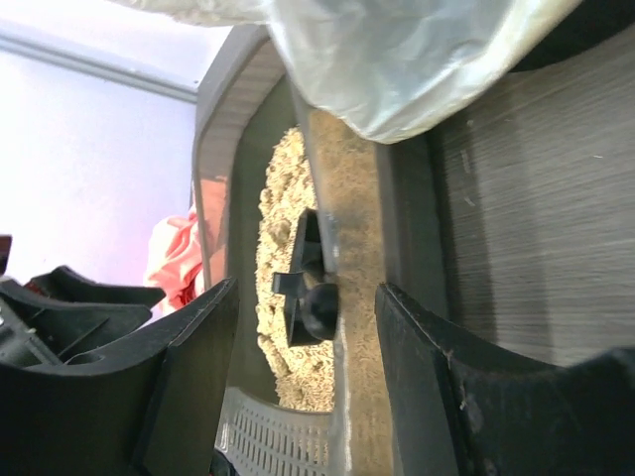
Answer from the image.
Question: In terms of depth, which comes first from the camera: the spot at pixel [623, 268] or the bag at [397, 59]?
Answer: The bag at [397, 59]

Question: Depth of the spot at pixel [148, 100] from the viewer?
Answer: About 0.914 m

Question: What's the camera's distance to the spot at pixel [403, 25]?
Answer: About 0.122 m

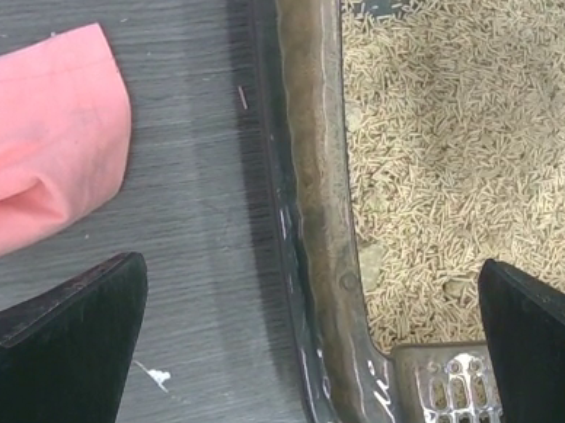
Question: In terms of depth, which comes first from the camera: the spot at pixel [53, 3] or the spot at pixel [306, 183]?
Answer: The spot at pixel [306, 183]

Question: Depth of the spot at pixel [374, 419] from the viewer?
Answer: About 0.239 m

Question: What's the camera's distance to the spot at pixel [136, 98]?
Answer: About 0.308 m

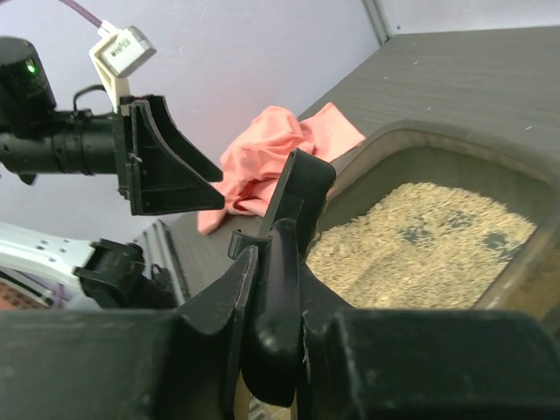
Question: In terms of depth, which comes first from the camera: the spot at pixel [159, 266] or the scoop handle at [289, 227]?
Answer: The scoop handle at [289, 227]

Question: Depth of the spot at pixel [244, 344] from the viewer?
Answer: About 0.080 m

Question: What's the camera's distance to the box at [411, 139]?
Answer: About 0.384 m

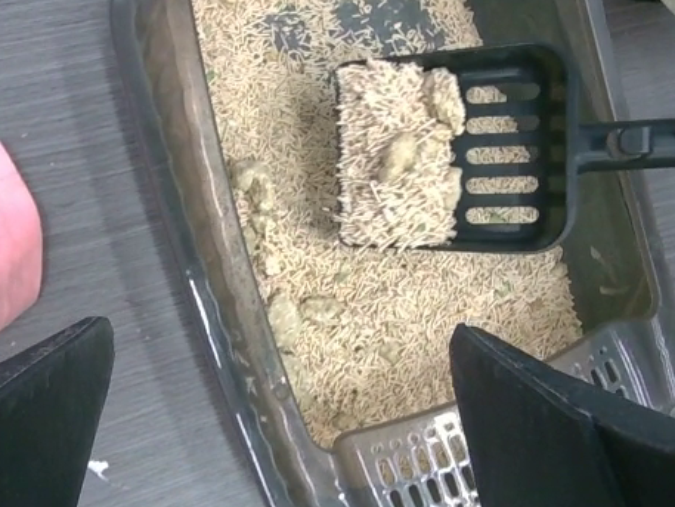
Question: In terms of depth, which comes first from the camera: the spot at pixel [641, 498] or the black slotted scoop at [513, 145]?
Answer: The spot at pixel [641, 498]

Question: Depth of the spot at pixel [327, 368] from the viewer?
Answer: About 0.330 m

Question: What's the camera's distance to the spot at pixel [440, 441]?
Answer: About 0.294 m

